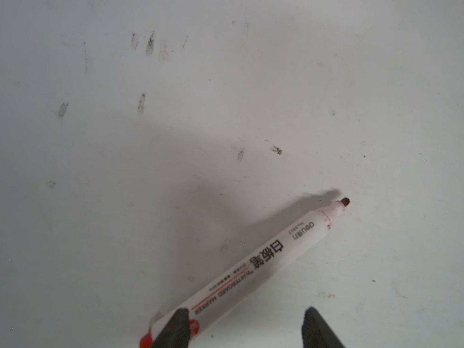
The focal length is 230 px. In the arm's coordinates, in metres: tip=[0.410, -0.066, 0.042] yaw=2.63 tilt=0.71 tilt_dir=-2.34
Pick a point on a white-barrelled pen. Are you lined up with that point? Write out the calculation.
White-barrelled pen: pixel (259, 261)
Going straight down, the gripper lands at: (235, 308)
Offset right in the image ≈ 0.012 m
Offset up in the image ≈ 0.020 m
Image right, in the arm's axes = (cos(yaw), sin(yaw)) = (cos(2.63), sin(2.63)) = (-0.872, 0.490)
Image up, in the arm's axes = (-sin(yaw), cos(yaw)) = (-0.490, -0.872)
Move = offset right · image right + offset up · image up = 0.012 · (-0.872, 0.490) + 0.020 · (-0.490, -0.872) = (-0.020, -0.012) m
Target = tip + move = (0.410, -0.066) + (-0.020, -0.012) = (0.390, -0.078) m
Distance to move = √((-0.020)² + (-0.012)²) = 0.023 m
Lined up (within 0.02 m)? 0.023 ≥ 0.02, so no
